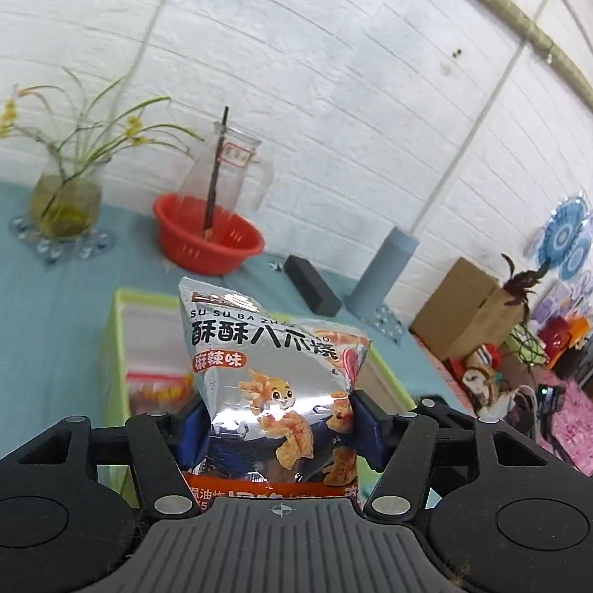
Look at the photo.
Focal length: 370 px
Question: Grasp planning: width of the grey-blue cylinder?
[A] 0.7in
[B] 1.3in
[C] 0.4in
[D] 2.3in
Answer: D

Question: Determine the length of the grey-blue cylinder.
[A] 7.2in
[B] 5.1in
[C] 10.3in
Answer: A

Question: What's the range from the camera to the red basket?
[A] 13.7in
[B] 20.4in
Answer: B

Question: Between the grey-blue cylinder and the snack bag at x=274, y=385, which is nearer the lens?
[A] the snack bag
[B] the grey-blue cylinder
Answer: A

